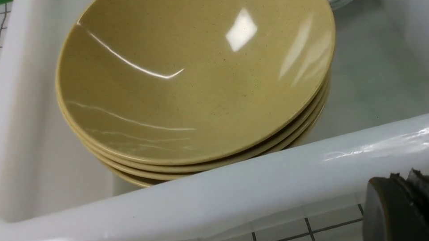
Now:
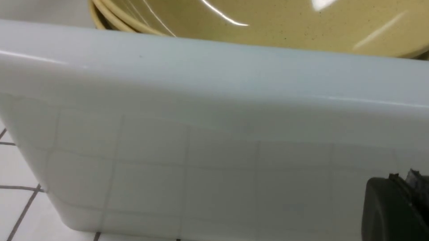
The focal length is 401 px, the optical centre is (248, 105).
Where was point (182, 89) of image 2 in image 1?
[162, 228]
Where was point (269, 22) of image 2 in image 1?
[207, 47]
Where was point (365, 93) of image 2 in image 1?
[260, 192]
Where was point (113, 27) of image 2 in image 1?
[100, 148]
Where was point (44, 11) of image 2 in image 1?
[46, 141]
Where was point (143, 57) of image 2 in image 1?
[134, 214]
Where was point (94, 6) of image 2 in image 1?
[80, 136]
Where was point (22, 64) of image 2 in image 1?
out of view
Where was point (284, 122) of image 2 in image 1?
[222, 222]
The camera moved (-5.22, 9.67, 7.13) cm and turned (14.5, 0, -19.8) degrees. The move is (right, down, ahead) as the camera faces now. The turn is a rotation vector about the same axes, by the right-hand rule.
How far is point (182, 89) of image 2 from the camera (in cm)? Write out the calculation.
Match in image 1: (162, 228)
Lens distortion: small
With the camera's turn undone = (162, 228) rotated by (-14.5, 0, 19.8) degrees = (93, 306)
Parallax in y = 306 − 89 = 217 px
Pixels from centre = 306 − 105 = 201 px
Depth = (focal length × move down − pixels from centre × move ahead) ÷ parallax = (401 × 9.67 − 201 × 7.13) ÷ 217 = (3877.67 − 1433.13) ÷ 217 = 2444.54 ÷ 217 = 11.3 cm
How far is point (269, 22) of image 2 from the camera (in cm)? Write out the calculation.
Match in image 1: (207, 47)
Lens distortion: small
With the camera's turn undone = (207, 47) rotated by (-14.5, 0, 19.8) degrees = (212, 137)
Parallax in y = 137 − 22 = 115 px
Pixels from centre = 137 − 105 = 32 px
Depth = (focal length × move down − pixels from centre × move ahead) ÷ parallax = (401 × 9.67 − 32 × 7.13) ÷ 115 = (3877.67 − 228.16) ÷ 115 = 3649.51 ÷ 115 = 31.7 cm
